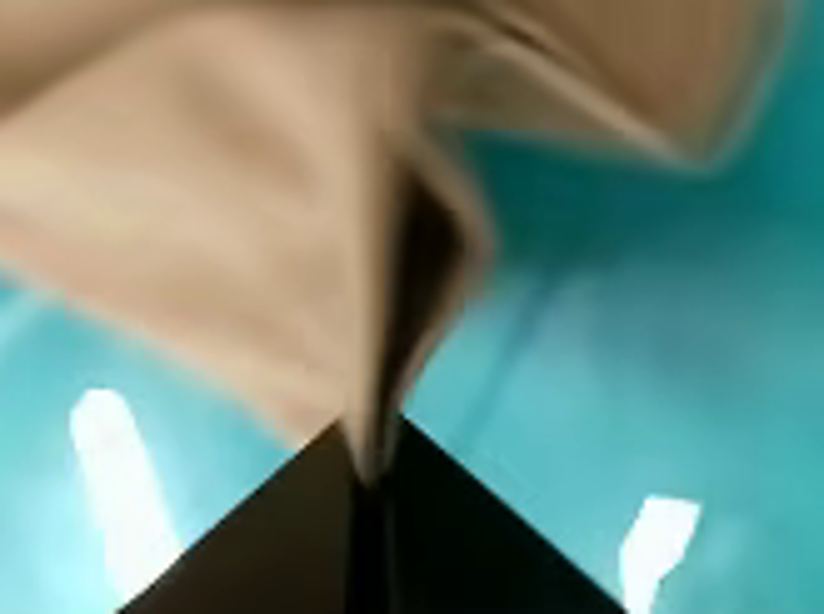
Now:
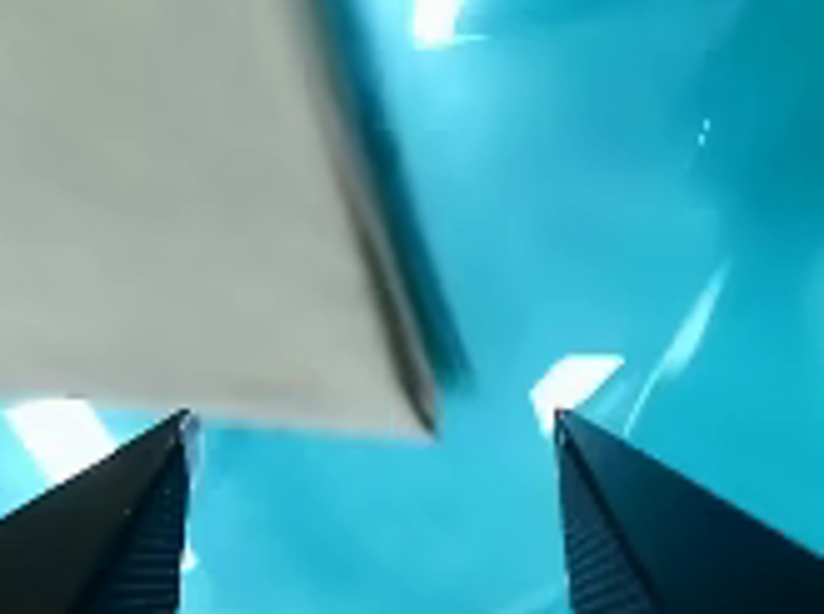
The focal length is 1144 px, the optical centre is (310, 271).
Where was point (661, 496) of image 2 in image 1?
on the gripper
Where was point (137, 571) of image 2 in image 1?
on the gripper
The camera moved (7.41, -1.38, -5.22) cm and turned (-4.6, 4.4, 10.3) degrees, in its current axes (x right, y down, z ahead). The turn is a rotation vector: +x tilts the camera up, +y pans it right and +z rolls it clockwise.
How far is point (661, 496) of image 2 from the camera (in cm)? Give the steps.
Same point in image 1: it moves with the camera, so can't triangulate
Depth ≈ 13.7 cm
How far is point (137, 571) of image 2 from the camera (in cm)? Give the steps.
Same point in image 1: it moves with the camera, so can't triangulate
Depth ≈ 13.6 cm
